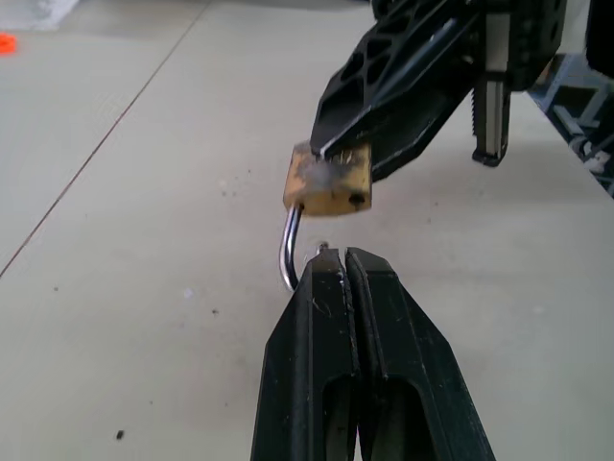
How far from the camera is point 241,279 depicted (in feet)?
0.66

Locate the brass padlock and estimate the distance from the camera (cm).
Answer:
[329,178], 10.1 cm

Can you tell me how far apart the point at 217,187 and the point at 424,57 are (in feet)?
0.57

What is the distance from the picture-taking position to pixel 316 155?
105 millimetres

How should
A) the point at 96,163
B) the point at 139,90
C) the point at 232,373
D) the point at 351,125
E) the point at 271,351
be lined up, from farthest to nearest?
the point at 139,90 > the point at 96,163 > the point at 232,373 > the point at 351,125 > the point at 271,351

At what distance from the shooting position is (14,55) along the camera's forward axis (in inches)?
14.28

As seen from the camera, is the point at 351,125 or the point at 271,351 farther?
the point at 351,125

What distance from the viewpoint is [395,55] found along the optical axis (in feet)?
0.34

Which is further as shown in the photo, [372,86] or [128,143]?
[128,143]

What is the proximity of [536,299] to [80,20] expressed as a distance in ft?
1.75

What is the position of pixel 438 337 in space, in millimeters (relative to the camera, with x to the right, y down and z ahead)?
(23, 18, 66)

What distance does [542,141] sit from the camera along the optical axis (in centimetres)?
32.3

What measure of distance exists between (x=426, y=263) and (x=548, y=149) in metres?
0.19

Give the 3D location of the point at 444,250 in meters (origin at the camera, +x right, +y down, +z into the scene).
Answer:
(0.082, 0.011, 0.224)

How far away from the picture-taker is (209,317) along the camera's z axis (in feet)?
0.60

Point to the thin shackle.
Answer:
[287,244]

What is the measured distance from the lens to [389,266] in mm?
82

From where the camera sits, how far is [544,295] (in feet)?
0.68

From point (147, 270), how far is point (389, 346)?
0.17 m
